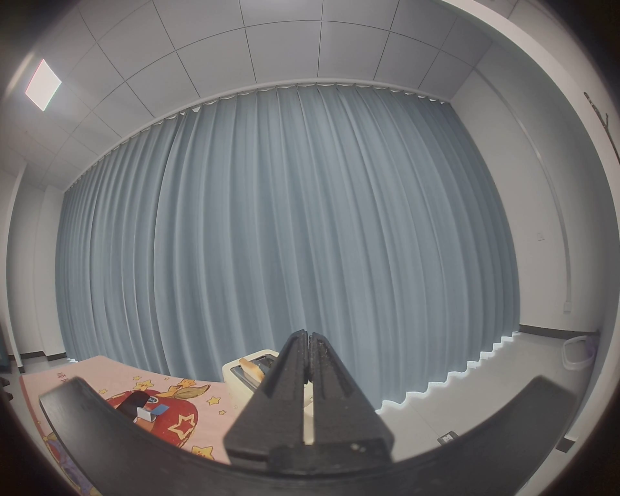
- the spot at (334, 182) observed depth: 1.109m.
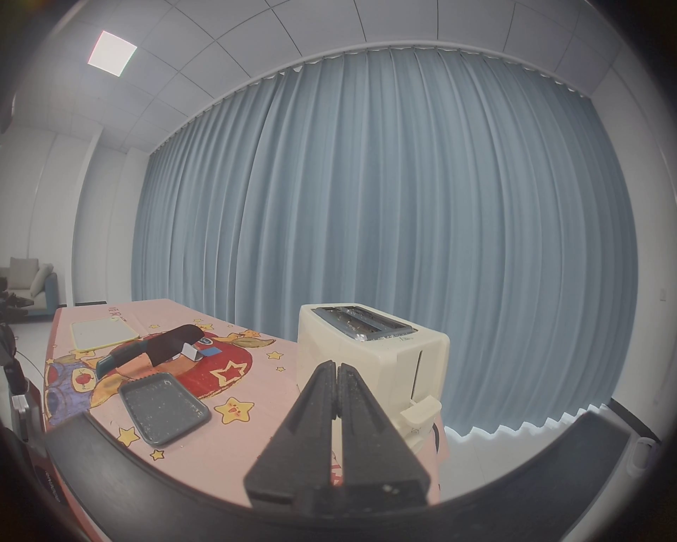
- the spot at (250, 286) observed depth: 1.171m.
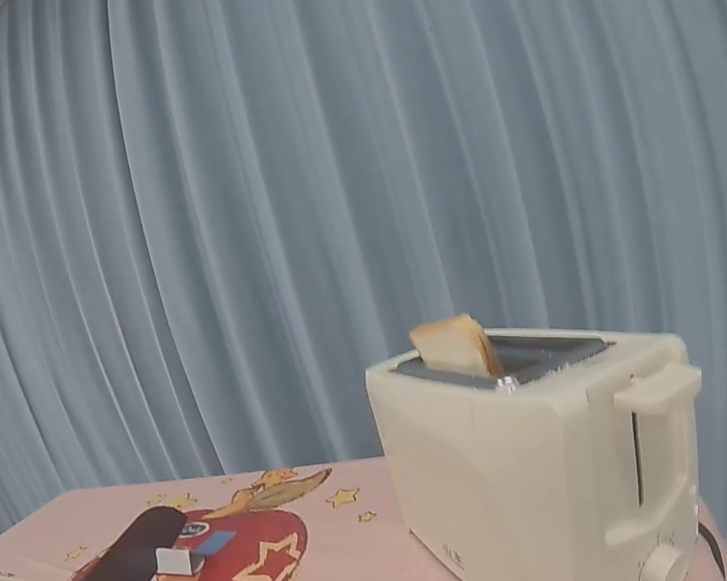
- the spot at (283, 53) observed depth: 1.092m.
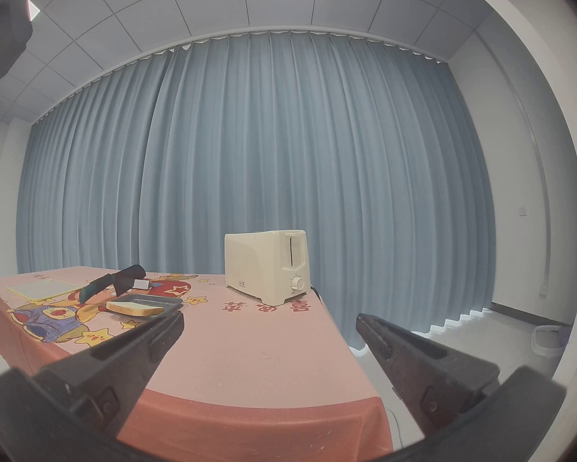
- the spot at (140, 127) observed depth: 1.140m.
